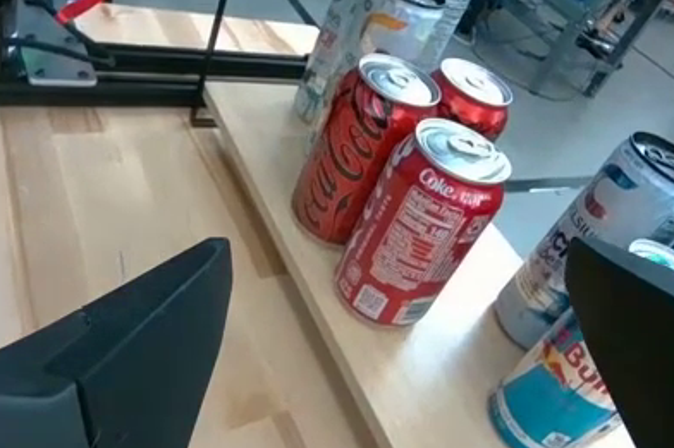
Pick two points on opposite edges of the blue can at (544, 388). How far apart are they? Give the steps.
Real span ≈ 5.2 cm
Endpoints: (526, 356), (576, 444)
Apparent span = √((576 − 526)² + (444 − 356)²) = 101 px
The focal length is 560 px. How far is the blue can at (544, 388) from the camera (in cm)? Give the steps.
Distance = focal length × real span ÷ apparent span = 560 × 5.2 ÷ 101 = 28.8 cm
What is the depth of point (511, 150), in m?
2.570
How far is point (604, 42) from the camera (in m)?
3.478
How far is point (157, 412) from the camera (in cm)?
7.5
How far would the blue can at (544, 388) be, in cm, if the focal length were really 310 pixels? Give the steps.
Distance = focal length × real span ÷ apparent span = 310 × 5.2 ÷ 101 = 16.0 cm
